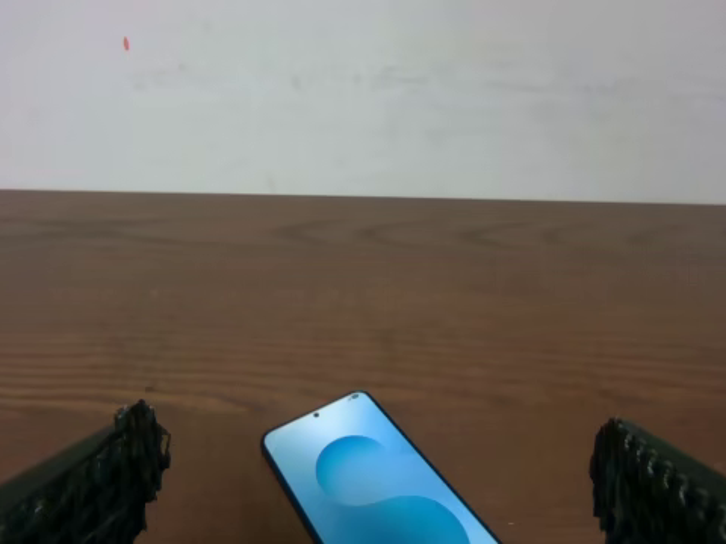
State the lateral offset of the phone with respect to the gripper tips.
Left 0.4 centimetres.

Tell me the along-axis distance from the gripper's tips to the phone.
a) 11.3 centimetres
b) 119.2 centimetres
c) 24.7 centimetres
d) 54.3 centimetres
a

